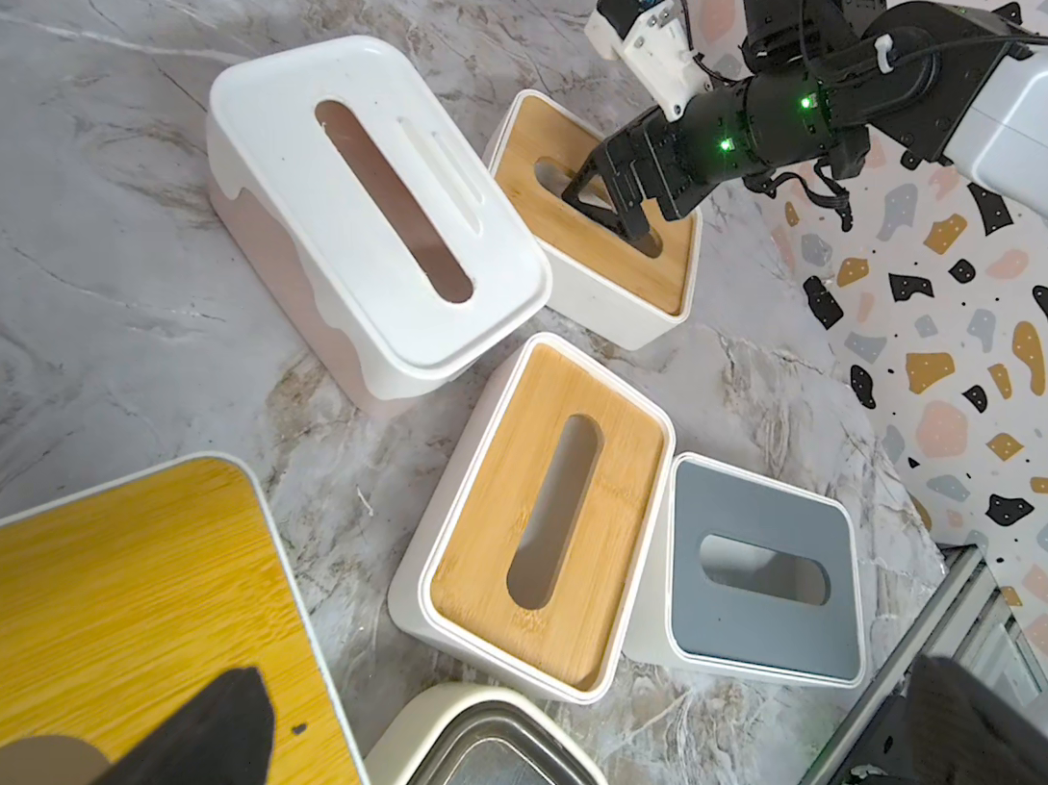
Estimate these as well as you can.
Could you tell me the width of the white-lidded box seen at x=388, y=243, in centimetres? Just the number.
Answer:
18.9
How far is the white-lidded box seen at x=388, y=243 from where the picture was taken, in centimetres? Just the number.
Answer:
35.3
